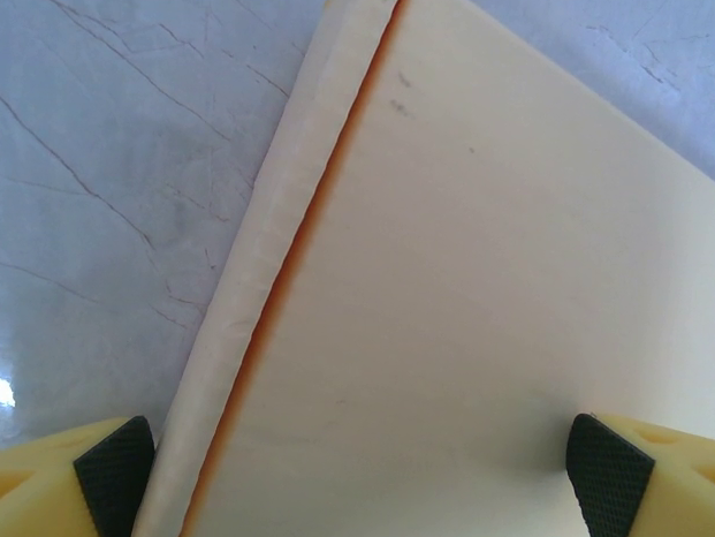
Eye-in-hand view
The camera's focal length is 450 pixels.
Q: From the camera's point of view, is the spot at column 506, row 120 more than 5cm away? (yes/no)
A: yes
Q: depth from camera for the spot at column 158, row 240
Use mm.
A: Somewhere near 94mm.
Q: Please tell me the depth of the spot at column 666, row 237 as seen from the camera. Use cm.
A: It's 14.0cm away.
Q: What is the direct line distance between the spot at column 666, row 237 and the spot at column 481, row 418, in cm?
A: I get 8.2cm.
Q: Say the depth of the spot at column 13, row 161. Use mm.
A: It's roughly 83mm from the lens.
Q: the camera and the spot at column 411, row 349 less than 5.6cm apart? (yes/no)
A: no
